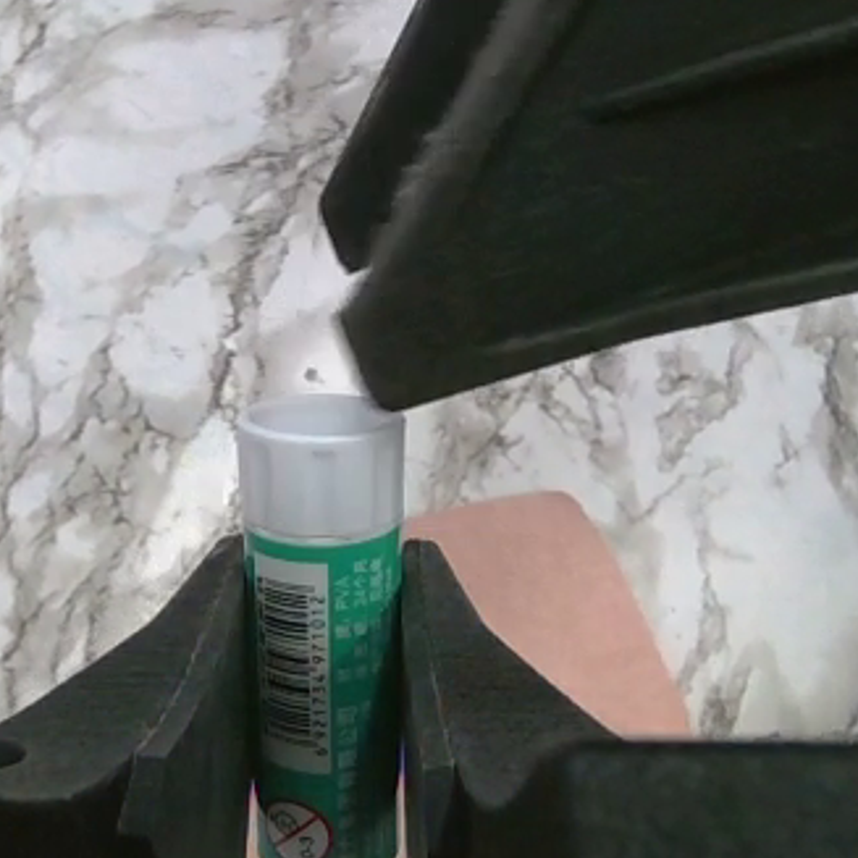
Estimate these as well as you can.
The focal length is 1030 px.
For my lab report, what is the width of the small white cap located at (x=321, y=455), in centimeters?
1.9
